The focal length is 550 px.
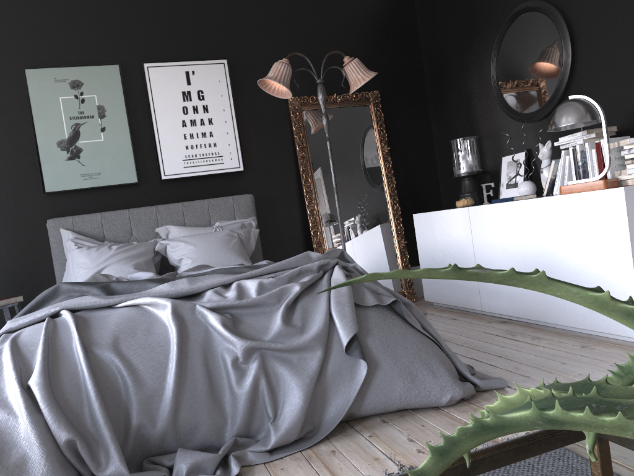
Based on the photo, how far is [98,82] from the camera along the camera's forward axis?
4831 mm

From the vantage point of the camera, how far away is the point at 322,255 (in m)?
3.08

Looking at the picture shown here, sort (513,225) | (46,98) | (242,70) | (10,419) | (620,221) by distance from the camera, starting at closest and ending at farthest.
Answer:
1. (10,419)
2. (620,221)
3. (513,225)
4. (46,98)
5. (242,70)

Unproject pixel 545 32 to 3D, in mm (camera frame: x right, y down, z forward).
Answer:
(1724, -1634, 4149)

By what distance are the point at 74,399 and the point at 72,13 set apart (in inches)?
154

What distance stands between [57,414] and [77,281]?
2297 millimetres

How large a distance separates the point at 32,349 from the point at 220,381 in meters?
0.80

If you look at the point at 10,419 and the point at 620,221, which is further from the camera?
the point at 620,221

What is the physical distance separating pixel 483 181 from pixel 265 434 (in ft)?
12.0

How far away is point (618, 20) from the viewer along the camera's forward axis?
11.7ft

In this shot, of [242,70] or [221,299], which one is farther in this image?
[242,70]

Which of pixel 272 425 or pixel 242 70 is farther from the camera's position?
pixel 242 70

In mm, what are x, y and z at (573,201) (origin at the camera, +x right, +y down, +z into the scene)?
(1549, -289, 3314)

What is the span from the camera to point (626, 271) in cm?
303

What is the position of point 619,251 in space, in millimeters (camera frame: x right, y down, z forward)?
(1683, 13, 3055)

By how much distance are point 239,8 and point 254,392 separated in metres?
4.14

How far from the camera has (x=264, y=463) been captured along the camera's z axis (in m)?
2.24

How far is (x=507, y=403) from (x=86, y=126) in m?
5.11

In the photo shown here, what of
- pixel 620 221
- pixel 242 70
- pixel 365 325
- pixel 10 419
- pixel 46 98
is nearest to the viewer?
pixel 10 419

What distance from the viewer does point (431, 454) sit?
246 millimetres

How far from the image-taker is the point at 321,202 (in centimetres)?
540

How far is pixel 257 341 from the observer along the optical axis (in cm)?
241

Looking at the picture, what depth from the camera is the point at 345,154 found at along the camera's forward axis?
217 inches
